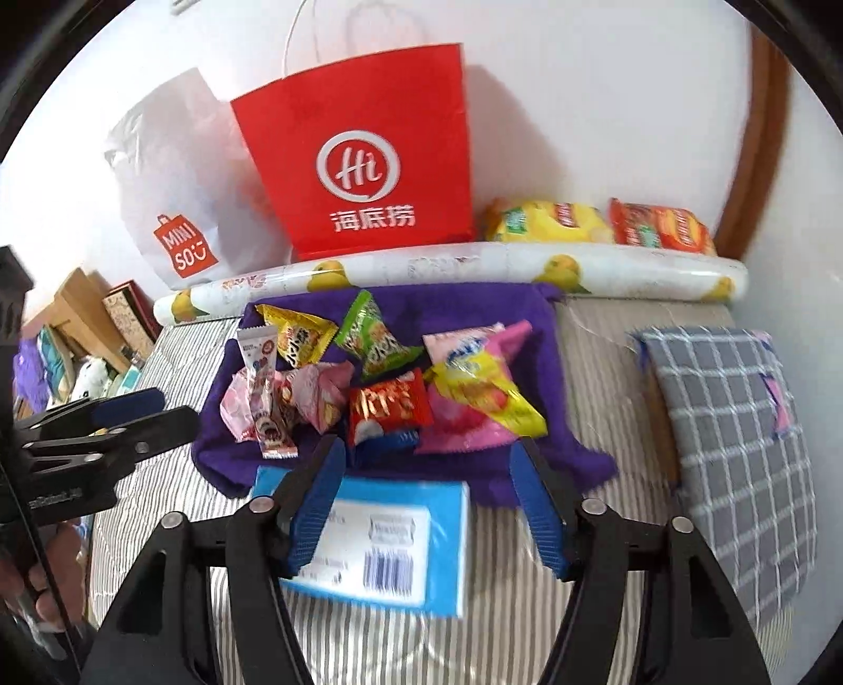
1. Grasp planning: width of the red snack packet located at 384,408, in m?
0.041 metres.
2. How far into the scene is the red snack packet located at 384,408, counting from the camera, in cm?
24.6 centimetres.
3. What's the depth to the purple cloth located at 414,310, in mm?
343 millimetres.
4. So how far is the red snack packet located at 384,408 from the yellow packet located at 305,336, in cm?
14.0 centimetres.
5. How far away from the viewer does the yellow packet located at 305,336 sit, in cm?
32.6 centimetres.
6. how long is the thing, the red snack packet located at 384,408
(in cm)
6.4 centimetres.
